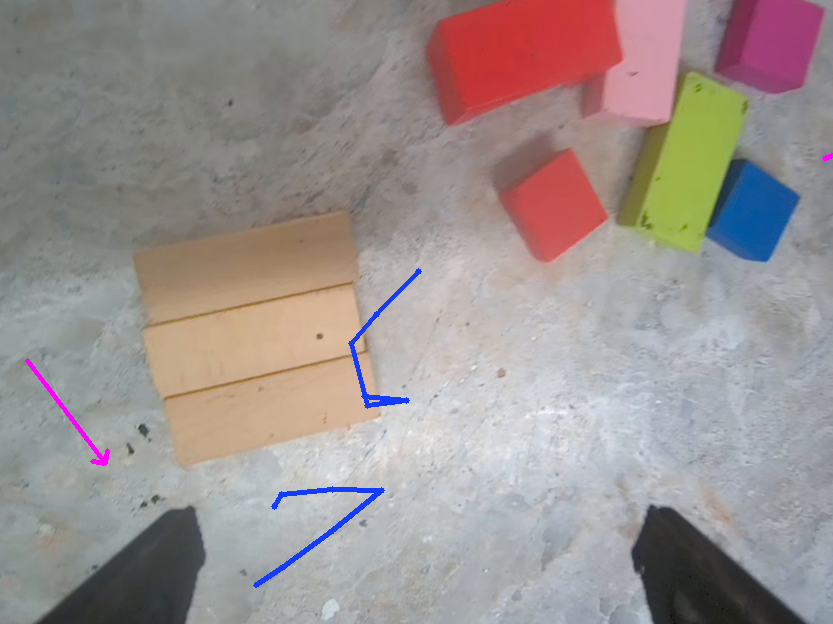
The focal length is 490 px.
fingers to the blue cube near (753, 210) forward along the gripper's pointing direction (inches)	4.7
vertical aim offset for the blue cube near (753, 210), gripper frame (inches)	up: 0.5
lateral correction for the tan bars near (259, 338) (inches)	left: 2.3
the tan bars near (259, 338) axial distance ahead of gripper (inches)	3.3
